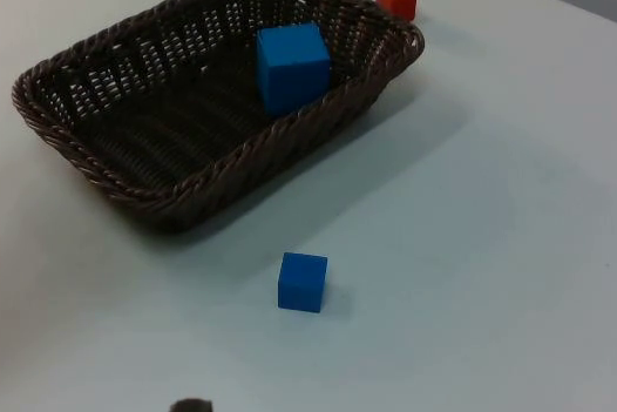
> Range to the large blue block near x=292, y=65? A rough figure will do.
In this image, the depth of the large blue block near x=292, y=65 is roughly 0.55 m.
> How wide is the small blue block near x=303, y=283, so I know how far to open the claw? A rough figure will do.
Measured across, the small blue block near x=303, y=283 comes to 0.03 m.
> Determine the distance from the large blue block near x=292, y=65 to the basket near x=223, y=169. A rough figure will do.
The segment joining the large blue block near x=292, y=65 and the basket has a length of 0.13 m.
